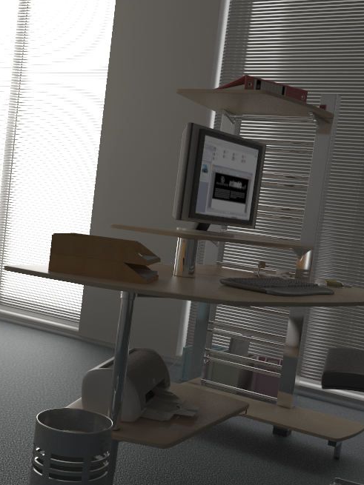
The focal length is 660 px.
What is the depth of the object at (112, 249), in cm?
209.8
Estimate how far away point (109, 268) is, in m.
2.07
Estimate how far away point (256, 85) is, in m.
2.80
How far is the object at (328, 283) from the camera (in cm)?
282.3
